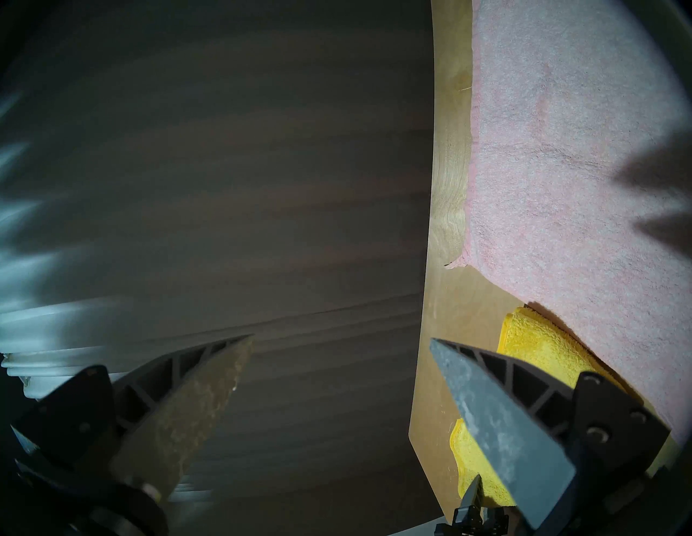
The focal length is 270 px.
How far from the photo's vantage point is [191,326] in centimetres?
104.3

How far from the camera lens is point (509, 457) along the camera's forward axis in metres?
0.060

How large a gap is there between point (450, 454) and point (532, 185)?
0.536 m

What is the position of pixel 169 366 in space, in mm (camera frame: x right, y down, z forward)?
(-54, 30, 73)

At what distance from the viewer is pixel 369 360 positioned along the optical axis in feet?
4.396

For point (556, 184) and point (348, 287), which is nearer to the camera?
point (556, 184)

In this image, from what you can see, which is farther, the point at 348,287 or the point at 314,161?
the point at 348,287

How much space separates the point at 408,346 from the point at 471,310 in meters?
1.054

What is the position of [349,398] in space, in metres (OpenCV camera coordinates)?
(0.023, 0.732, 1.445)

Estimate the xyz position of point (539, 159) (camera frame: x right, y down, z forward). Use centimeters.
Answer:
(18.0, -10.0, 21.9)

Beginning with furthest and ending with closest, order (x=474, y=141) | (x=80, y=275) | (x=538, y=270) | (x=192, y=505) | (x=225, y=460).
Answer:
1. (x=192, y=505)
2. (x=225, y=460)
3. (x=80, y=275)
4. (x=474, y=141)
5. (x=538, y=270)

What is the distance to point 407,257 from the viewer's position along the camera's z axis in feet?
3.658

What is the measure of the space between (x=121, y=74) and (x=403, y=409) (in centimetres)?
208.3

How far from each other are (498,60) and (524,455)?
0.334 metres

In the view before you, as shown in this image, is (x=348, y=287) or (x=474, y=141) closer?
(x=474, y=141)

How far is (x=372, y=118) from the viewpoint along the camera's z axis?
833 mm

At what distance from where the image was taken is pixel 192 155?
76.3cm

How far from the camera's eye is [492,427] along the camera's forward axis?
68 mm

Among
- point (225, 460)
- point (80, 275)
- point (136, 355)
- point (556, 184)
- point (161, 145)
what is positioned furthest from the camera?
point (225, 460)

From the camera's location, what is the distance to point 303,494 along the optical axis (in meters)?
1.890

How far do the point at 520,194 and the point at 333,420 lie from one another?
1.616 meters

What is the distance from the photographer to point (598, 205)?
17.4cm

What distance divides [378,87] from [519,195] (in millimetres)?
740
